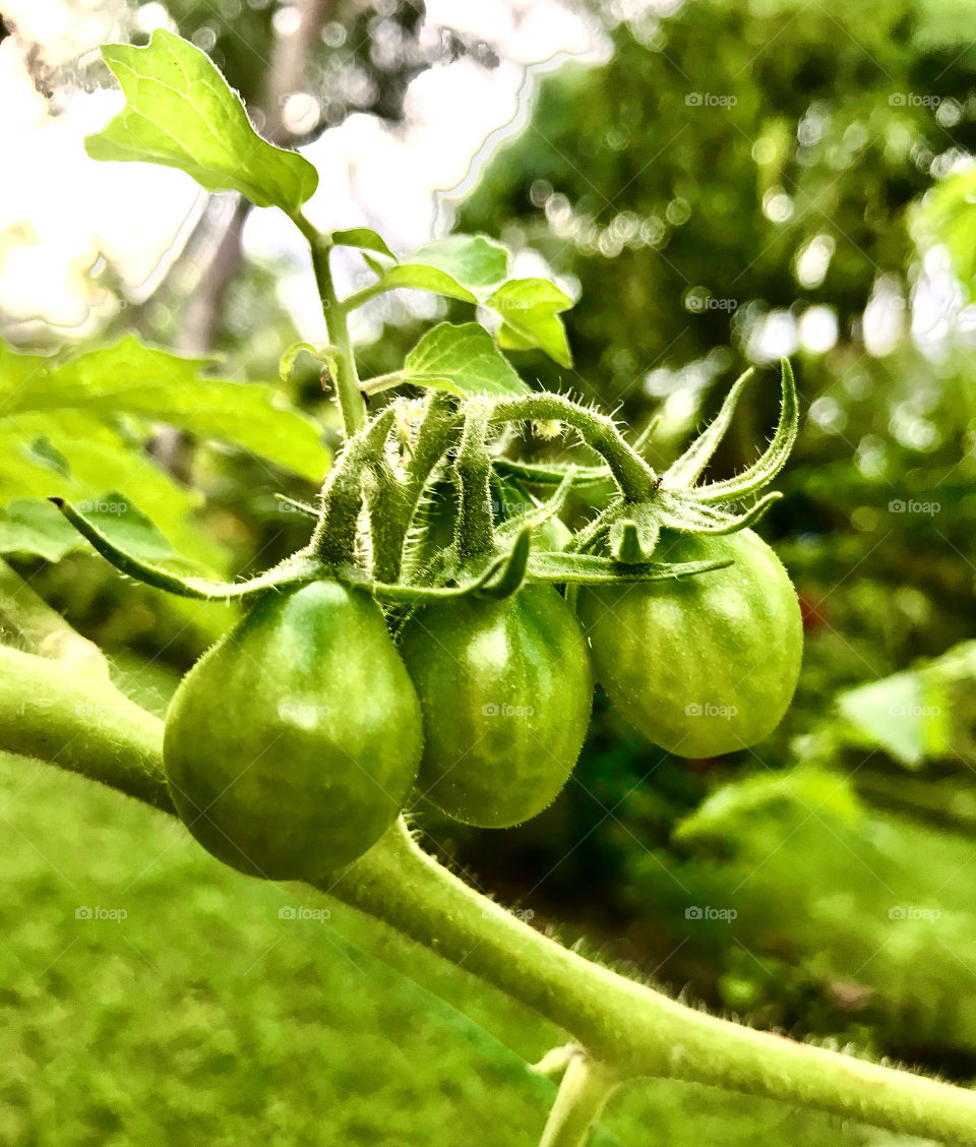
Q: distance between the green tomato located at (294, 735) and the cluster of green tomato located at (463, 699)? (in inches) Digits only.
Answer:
0.8
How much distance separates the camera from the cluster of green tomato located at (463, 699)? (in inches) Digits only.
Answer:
5.4
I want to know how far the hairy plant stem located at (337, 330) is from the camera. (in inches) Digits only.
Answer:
6.4
